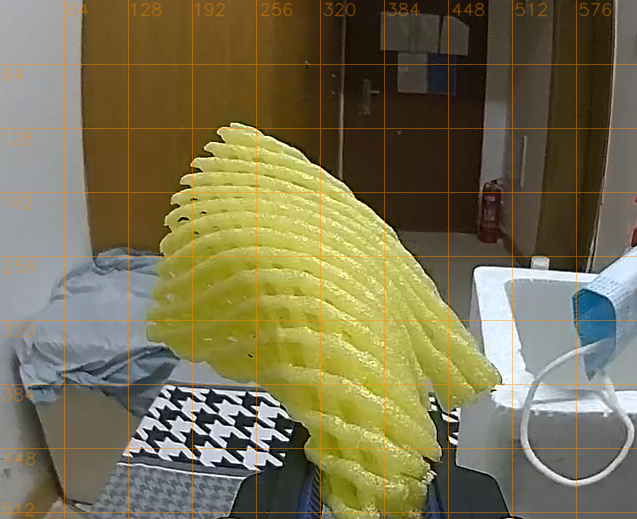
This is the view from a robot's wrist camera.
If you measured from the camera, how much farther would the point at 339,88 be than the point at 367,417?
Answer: approx. 3.56m
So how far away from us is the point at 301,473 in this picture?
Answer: approx. 0.09m
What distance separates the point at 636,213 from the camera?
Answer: approx. 1.73m
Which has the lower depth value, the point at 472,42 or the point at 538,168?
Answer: the point at 538,168
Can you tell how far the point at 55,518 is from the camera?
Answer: approx. 1.23m
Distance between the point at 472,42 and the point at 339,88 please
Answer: approx. 1.04m
